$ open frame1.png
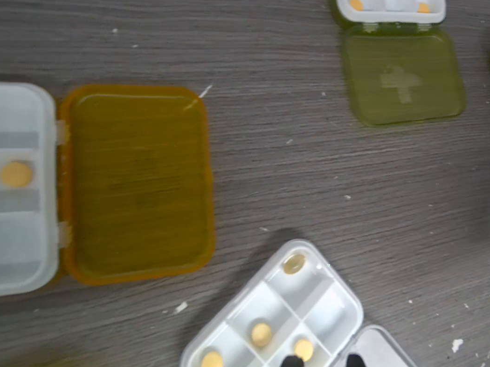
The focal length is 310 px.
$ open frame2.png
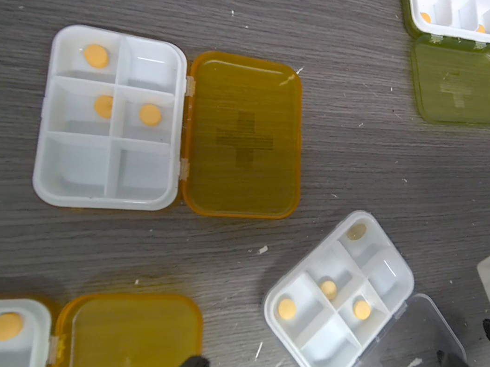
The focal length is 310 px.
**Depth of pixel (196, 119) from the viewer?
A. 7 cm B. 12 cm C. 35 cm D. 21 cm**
D.

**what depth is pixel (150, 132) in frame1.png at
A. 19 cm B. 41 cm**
A.

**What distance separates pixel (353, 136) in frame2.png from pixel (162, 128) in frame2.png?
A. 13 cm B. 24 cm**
A.

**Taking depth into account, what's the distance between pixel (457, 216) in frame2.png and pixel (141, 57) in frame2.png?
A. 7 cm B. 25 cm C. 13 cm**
B.

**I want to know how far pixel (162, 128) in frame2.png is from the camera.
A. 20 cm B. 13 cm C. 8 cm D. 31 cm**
A.

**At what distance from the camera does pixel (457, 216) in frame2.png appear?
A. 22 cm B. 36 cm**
A.

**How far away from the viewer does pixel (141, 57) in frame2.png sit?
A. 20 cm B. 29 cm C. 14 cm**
A.

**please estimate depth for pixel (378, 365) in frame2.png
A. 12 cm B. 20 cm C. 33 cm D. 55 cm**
B.

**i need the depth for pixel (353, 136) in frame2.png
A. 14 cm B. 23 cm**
B.

